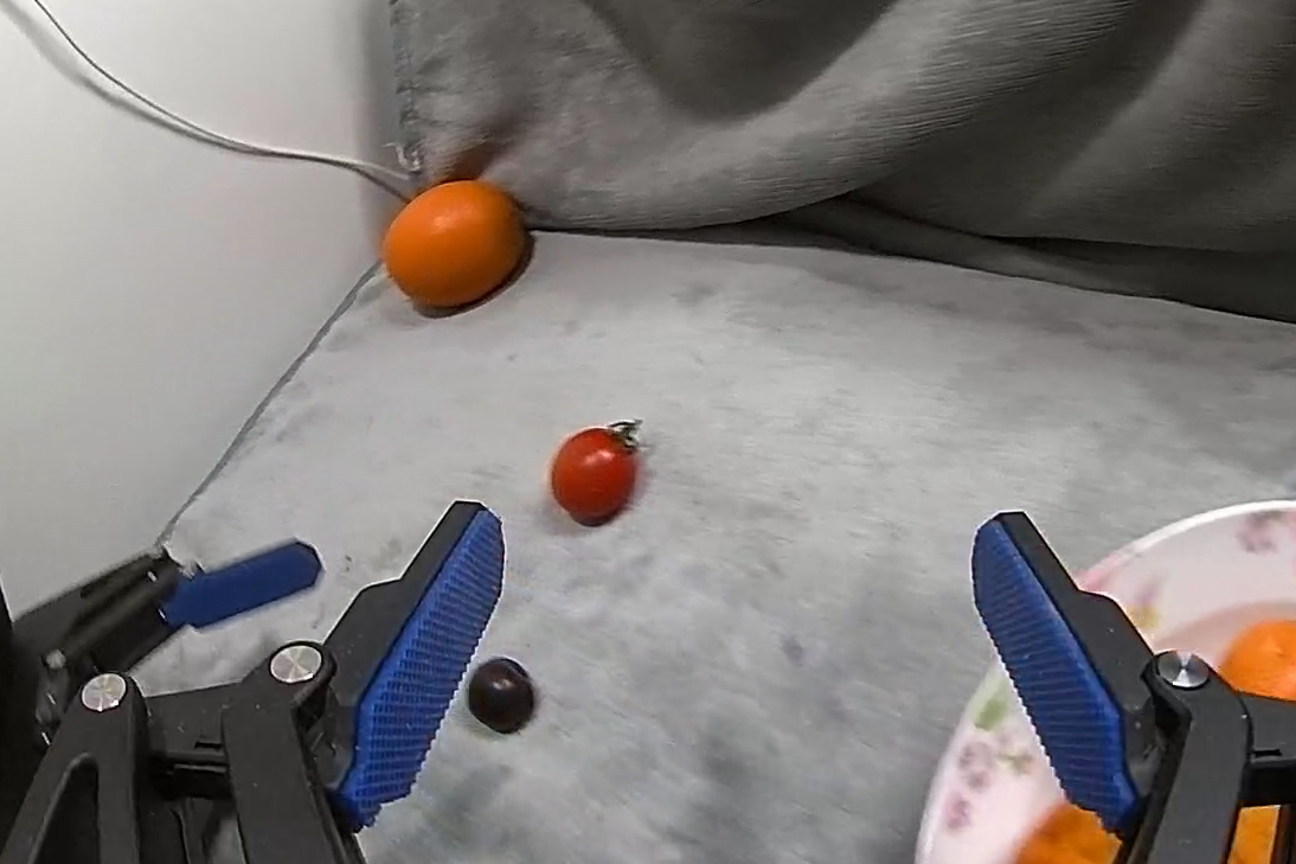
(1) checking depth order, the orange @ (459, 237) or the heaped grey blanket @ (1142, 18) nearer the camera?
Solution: The heaped grey blanket.
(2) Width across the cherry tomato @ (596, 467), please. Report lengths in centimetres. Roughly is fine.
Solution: About 3 centimetres.
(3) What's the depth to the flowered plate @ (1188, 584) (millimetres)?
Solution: About 159 millimetres.
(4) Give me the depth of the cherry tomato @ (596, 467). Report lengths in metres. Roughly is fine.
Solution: About 0.25 metres.
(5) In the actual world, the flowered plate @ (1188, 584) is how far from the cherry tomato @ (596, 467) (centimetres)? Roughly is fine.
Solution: About 19 centimetres.
